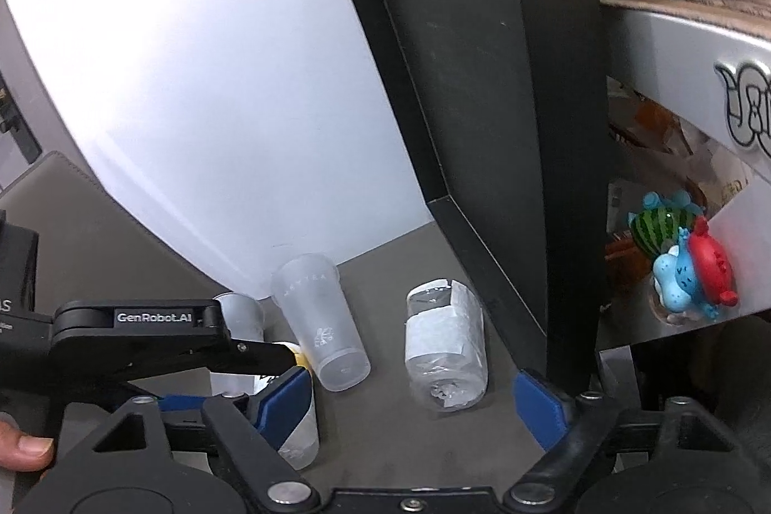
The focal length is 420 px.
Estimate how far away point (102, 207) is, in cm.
44.4
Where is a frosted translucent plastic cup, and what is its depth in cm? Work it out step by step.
Pixel: (306, 291)
Endpoints: (296, 337), (348, 308)
Apparent size = √((348 − 296)² + (337 − 308)²) = 60 px
Real size ≈ 6.3 cm
Distance = focal length × real size ÷ apparent size = 420 × 6.3 ÷ 60 = 44.1 cm
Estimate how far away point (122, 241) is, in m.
0.456
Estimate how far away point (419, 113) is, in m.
0.473
